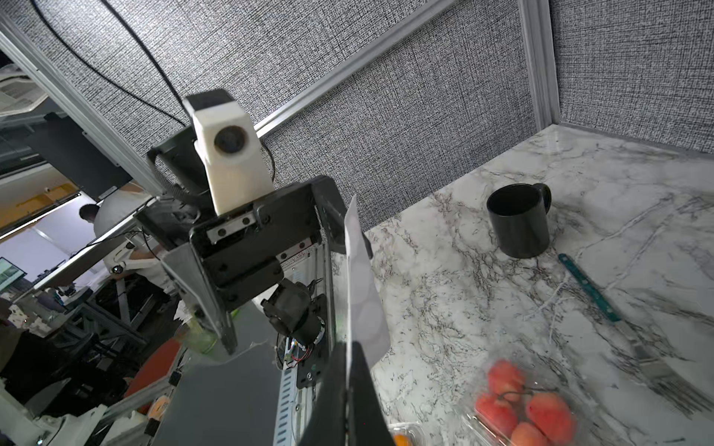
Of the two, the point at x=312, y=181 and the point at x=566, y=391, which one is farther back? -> the point at x=566, y=391
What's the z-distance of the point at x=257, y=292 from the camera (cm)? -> 21 centimeters
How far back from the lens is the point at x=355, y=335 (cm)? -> 10 centimeters
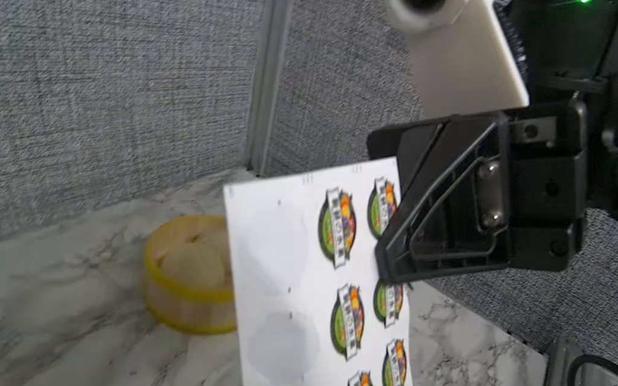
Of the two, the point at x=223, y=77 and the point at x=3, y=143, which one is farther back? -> the point at x=223, y=77
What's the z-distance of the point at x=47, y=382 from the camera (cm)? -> 41 centimeters
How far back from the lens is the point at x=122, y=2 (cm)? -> 59 centimeters
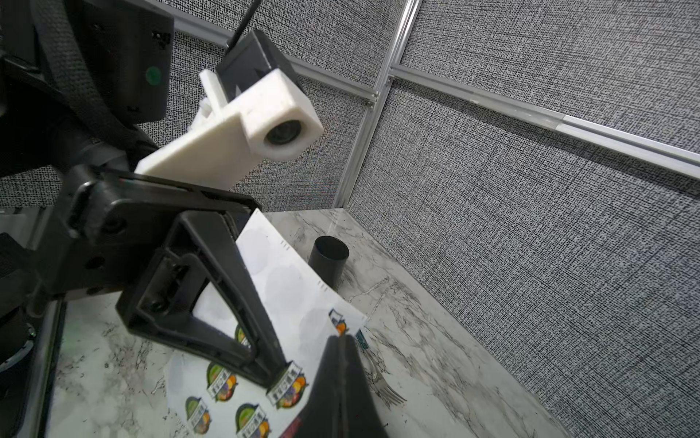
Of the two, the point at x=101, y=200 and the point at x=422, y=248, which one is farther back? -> the point at x=422, y=248
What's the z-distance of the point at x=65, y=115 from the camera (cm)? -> 14 centimeters
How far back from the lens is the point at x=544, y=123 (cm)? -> 49 centimeters
